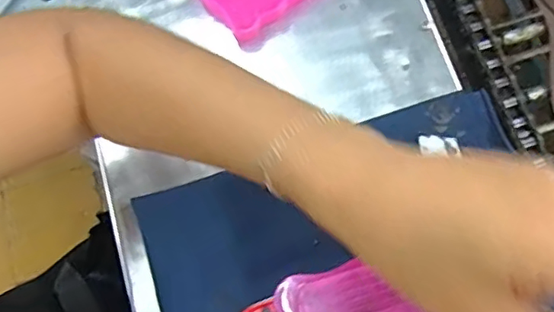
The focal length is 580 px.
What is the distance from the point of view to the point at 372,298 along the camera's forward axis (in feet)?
0.983

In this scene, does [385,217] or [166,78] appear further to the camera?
[166,78]

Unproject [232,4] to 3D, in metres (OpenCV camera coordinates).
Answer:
(-0.036, -0.128, 0.494)

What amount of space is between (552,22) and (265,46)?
0.254 meters

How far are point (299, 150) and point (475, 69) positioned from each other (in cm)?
32.4

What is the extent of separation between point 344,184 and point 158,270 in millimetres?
262

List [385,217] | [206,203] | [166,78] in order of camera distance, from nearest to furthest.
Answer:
[385,217] < [166,78] < [206,203]

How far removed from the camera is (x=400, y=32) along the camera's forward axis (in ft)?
1.603

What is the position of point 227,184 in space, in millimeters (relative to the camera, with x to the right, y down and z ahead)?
(-37, 22, 451)

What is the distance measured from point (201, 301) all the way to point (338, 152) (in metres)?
0.247

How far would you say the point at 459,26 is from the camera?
20.02 inches

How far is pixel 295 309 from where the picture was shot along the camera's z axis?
302mm

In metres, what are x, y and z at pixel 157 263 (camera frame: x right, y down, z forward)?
(-0.089, 0.081, 0.445)

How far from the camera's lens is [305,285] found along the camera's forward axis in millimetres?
305

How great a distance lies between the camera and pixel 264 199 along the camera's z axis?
0.448 meters

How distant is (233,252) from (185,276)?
4.0 cm

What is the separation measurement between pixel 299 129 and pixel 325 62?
0.851 feet

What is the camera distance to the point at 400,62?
0.480 meters

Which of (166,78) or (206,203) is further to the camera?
(206,203)

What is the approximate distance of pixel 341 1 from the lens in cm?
50.1

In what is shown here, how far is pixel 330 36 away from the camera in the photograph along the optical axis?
0.494m

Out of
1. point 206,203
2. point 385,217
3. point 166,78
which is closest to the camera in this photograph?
point 385,217
